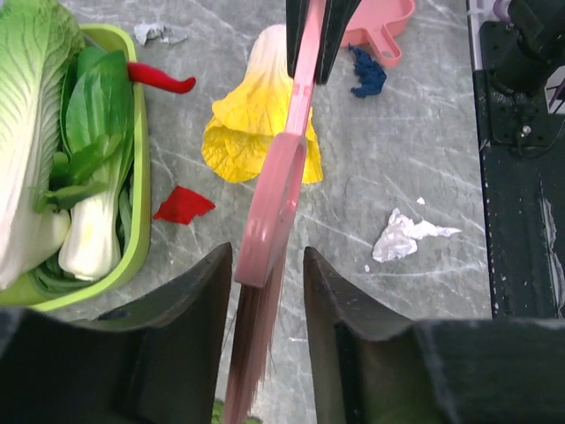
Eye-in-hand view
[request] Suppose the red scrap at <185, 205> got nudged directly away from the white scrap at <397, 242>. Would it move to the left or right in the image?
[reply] left
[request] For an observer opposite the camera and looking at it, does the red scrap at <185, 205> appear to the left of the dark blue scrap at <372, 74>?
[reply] no
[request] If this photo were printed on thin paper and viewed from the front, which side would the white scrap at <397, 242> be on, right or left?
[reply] right
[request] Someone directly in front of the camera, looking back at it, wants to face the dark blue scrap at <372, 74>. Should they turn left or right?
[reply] left
